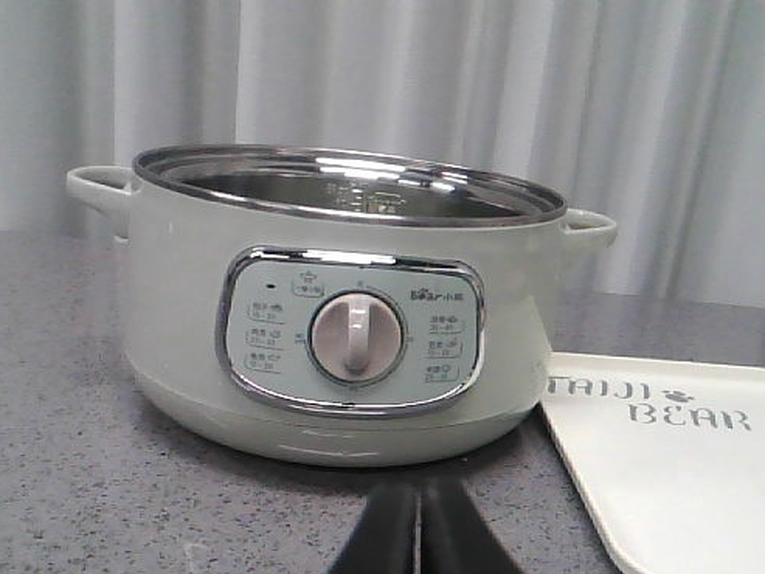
- side offset the tray: 17.4 centimetres to the right.
- the cream pot distance from fingertips: 20.5 centimetres.
- the tray camera depth: 39.8 centimetres.
